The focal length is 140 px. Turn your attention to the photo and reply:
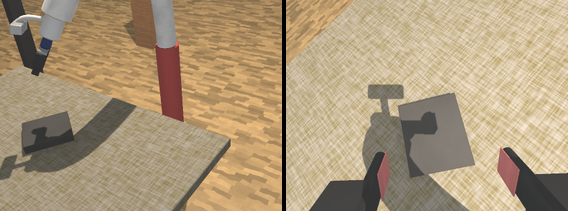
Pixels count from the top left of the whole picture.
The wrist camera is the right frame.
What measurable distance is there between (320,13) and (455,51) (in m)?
1.945

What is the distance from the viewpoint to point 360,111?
325 mm

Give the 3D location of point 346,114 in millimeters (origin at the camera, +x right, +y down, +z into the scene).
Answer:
(-186, 19, 328)

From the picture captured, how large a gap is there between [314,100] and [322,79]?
0.055 metres

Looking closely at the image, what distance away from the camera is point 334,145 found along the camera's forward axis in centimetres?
31.6

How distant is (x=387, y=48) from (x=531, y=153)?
374 millimetres

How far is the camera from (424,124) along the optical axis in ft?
0.907

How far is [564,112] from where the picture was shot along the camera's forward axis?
0.274m

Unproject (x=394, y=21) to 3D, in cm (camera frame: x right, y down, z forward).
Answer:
(-8.5, -22.1, 36.4)

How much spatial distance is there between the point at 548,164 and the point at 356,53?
0.466 m

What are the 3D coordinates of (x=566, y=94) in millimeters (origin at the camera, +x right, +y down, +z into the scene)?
(264, -22, 280)

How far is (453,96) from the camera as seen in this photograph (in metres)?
0.280

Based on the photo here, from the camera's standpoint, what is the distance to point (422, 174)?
25.9cm

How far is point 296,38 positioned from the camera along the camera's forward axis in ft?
4.862

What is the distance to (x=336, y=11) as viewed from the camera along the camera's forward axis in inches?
58.68

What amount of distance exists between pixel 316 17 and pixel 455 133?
2055 mm

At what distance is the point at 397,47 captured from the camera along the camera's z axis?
1.139ft
